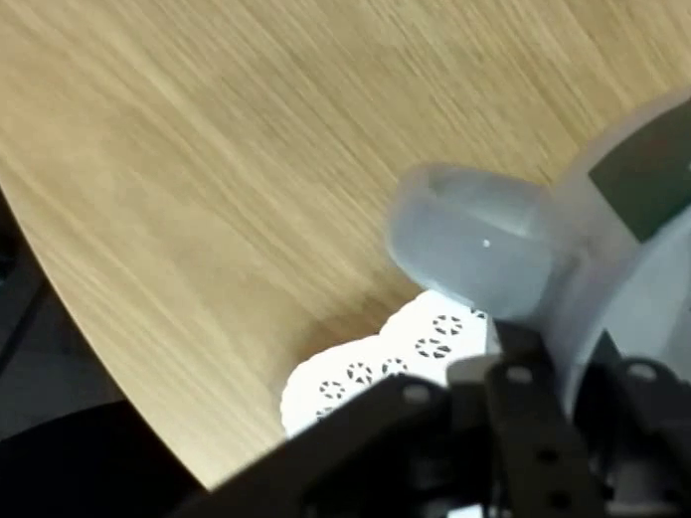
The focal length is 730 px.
Measured in 3D, the distance from the surface at 379,315 to the surface at 134,142 is 115 mm.
Comparing the surface at 421,151 and the surface at 379,315, the smaller distance from the camera belongs to the surface at 421,151.
Between the surface at 402,41 and the surface at 38,276, the one closer to the camera is the surface at 402,41.
distance from the surface at 402,41 to the surface at 221,103 is roughly 69 mm
Along the camera's viewing axis, the surface at 221,103 is 262 mm out.
As the crow flies, the surface at 38,276 to the surface at 421,151 is 1183 mm.
The surface at 578,192 sits 149 mm from the camera.
